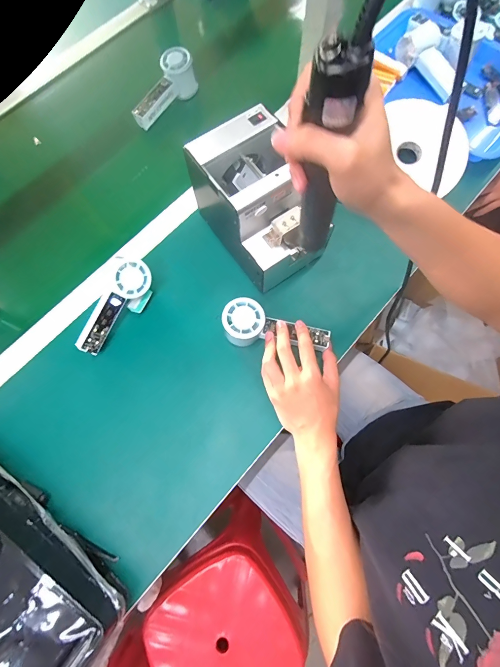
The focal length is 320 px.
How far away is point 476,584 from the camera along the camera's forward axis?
0.749 ft

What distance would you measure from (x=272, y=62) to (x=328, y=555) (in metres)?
1.73

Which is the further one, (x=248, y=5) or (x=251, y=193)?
(x=248, y=5)

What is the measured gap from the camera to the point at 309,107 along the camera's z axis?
0.728 ft

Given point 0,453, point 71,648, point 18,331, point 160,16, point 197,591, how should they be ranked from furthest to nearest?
point 160,16 → point 197,591 → point 18,331 → point 0,453 → point 71,648

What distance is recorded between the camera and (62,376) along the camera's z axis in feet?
1.52

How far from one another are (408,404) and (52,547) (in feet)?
1.95

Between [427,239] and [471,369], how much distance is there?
98.5 centimetres

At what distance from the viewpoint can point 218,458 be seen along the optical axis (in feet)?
1.44

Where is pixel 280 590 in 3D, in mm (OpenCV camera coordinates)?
(64, 535, 657)

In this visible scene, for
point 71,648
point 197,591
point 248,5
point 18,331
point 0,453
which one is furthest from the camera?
point 248,5

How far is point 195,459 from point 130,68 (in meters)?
1.01

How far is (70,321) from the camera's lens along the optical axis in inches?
19.34

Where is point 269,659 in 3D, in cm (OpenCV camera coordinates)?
(3.9, 62.9, 60.9)

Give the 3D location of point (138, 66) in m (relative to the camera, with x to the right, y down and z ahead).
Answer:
(-0.300, -0.715, 0.847)

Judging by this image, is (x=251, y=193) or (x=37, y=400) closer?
(x=251, y=193)

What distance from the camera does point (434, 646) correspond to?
0.22 m

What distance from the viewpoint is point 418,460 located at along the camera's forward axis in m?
0.39

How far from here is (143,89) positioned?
0.89 metres

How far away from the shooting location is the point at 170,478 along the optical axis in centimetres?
42.9

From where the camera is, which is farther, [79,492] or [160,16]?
[160,16]

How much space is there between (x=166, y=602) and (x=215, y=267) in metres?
0.66

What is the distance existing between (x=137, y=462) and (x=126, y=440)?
34 mm
